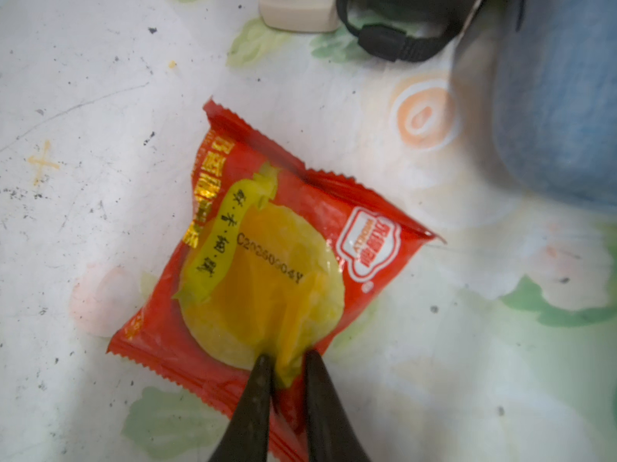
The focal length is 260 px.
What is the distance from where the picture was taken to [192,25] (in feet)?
0.424

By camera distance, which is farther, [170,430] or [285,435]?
[170,430]

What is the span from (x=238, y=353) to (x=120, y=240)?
0.085 m

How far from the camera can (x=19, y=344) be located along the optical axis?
129mm

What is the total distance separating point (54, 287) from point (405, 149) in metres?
0.183

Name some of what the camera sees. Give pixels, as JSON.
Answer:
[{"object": "small red sachet", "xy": [273, 256]}]

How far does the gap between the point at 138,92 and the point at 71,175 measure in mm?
57

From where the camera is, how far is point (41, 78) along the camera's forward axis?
0.484ft

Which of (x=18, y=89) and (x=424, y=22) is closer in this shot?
(x=424, y=22)

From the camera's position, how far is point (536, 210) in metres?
0.094

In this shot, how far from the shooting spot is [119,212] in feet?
0.412

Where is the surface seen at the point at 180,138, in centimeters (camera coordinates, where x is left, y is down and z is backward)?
(6.4, -4.3, -12.3)

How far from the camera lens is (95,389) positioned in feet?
0.386

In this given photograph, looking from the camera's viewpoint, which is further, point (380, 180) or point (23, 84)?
point (23, 84)

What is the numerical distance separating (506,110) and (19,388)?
239mm

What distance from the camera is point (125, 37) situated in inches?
5.41

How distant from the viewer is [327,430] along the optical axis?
6.5 centimetres

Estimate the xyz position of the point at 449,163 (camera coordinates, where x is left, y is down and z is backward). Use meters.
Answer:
(-0.052, -0.024, -0.100)
